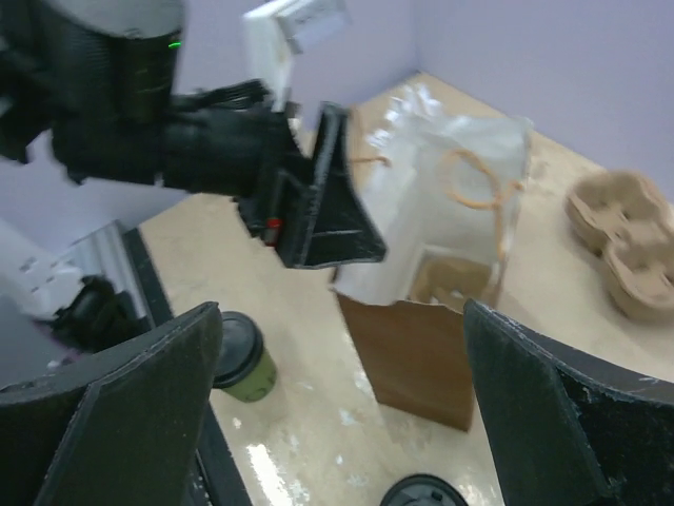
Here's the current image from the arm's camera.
Operator: From the camera, how far is pixel (134,263) in millimetres? Digits only.
Robot: 743
Operator: does pixel (275,422) sit closer to the lens than pixel (113,95) does
Yes or no?
Robot: No.
Operator: In this picture, how far from the camera is pixel (42,229) in millimetres? Digits only.
Robot: 745
Operator: Pick the nearer of pixel (178,475) and pixel (439,124).
Robot: pixel (178,475)
Operator: Depth to pixel (86,201), please. Use millimetres. Digits only.
Robot: 759
Operator: Estimate the true distance between pixel (113,95) and pixel (439,124). Use millimetres. Digits only.
Robot: 317
Operator: Please give distance of pixel (86,201) from pixel (275,422). Use millimetres. Digits only.
Robot: 554
